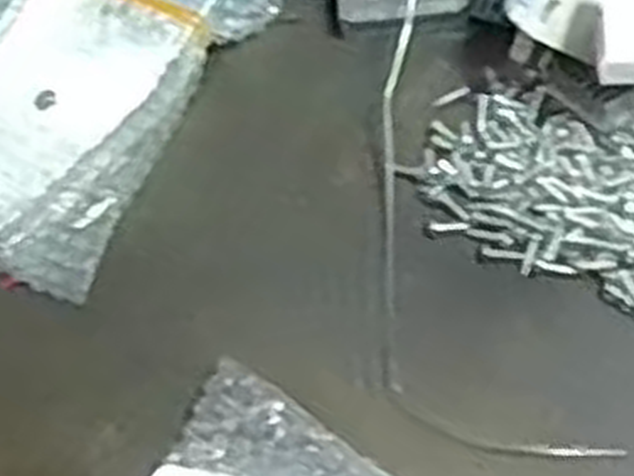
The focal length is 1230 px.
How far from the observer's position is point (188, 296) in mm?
388

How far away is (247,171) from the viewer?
0.411 meters

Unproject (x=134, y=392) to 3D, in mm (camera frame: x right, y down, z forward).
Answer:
(-54, 46, 373)

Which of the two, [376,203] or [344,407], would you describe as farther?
[376,203]

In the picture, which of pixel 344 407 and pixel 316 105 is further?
pixel 316 105

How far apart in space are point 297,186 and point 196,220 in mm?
34

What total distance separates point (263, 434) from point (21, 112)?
14.4cm

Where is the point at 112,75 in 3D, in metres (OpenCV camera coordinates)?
(-0.068, -0.054, 0.416)

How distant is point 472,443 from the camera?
35.2 cm

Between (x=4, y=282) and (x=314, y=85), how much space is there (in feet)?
0.397

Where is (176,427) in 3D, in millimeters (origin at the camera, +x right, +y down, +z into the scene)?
(-40, 54, 360)

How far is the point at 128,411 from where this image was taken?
37.1 centimetres

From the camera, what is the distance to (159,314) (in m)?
0.385

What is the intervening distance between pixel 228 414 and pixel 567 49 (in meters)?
0.151

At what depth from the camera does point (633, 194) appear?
1.231ft

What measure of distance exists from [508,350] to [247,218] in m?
0.096

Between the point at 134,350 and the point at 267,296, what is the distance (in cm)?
4.3

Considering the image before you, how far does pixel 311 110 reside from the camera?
0.422 meters

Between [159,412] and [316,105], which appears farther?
[316,105]

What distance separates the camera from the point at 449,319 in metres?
0.373

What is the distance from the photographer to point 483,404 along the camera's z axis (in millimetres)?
358
